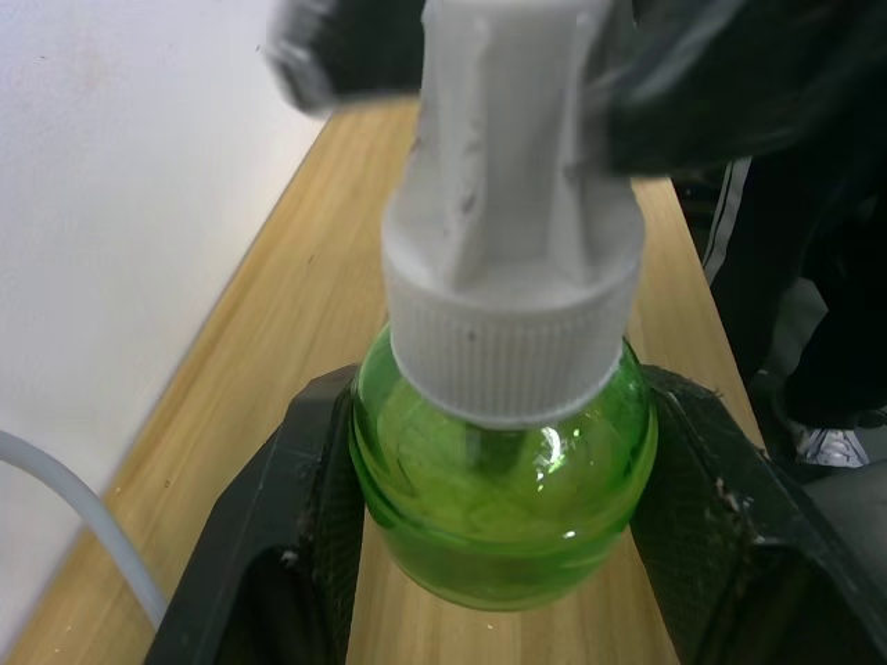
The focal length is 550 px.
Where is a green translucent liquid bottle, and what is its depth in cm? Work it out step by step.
Position in the image: (494, 518)
Opposite edges: (355, 463), (643, 483)
Size in pixels = √((643 − 355)² + (483 − 463)²) = 289 px
Physical size ≈ 3.7 cm
Distance from the camera = focal length × physical size ÷ size in pixels = 550 × 3.7 ÷ 289 = 7.0 cm
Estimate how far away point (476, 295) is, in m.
0.05
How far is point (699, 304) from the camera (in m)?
0.30
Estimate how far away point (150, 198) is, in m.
0.25
